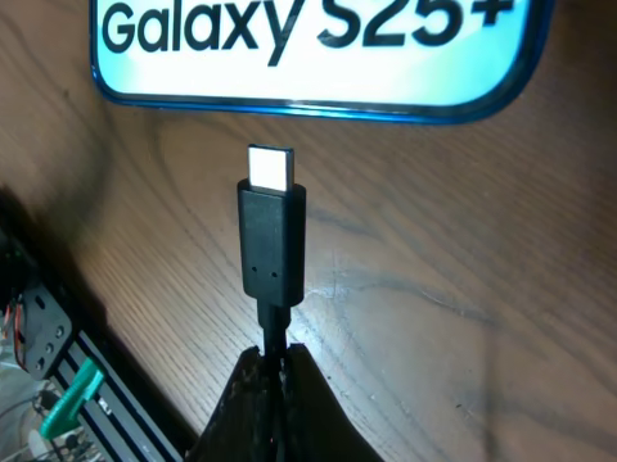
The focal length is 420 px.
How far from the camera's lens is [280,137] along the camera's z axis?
0.30 meters

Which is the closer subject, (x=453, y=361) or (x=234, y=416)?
(x=234, y=416)

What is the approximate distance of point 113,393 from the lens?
12.41 inches

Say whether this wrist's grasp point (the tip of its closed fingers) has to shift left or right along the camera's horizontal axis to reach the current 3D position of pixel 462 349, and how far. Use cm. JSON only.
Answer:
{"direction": "right", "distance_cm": 9.8}

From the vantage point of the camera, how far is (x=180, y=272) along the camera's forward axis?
32.0 cm

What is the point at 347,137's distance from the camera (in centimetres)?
28.1

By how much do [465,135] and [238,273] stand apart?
0.17 m

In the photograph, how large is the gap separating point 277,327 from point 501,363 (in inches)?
7.78

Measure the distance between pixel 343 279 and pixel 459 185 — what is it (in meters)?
0.09

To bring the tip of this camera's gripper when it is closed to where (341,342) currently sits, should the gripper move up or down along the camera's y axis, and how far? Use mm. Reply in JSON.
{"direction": "down", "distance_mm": 37}

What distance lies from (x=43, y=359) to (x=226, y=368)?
0.575ft

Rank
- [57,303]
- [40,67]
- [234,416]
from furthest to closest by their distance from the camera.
[40,67], [57,303], [234,416]

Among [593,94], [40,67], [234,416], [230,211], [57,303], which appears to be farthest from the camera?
[40,67]

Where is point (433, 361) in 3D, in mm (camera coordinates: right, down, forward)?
(73, 77, 254)

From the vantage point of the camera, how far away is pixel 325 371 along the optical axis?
0.28m

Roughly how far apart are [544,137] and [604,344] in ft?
0.37

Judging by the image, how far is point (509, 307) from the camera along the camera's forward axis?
24.2 cm

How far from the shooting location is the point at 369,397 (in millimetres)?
265

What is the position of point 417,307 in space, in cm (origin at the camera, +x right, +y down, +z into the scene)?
(6.4, 4.6, 25.9)

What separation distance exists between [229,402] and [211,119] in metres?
0.28

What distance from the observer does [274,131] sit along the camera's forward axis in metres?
0.30

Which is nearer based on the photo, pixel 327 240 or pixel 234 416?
pixel 234 416

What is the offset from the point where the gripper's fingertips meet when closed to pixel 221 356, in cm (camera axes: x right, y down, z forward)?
(-5.4, 5.8, 20.8)

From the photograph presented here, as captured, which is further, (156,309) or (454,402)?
(156,309)

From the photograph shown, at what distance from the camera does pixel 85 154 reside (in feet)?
1.19

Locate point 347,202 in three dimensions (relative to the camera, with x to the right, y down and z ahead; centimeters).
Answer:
(2.5, -1.9, 27.8)

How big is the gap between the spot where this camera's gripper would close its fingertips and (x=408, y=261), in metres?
0.18
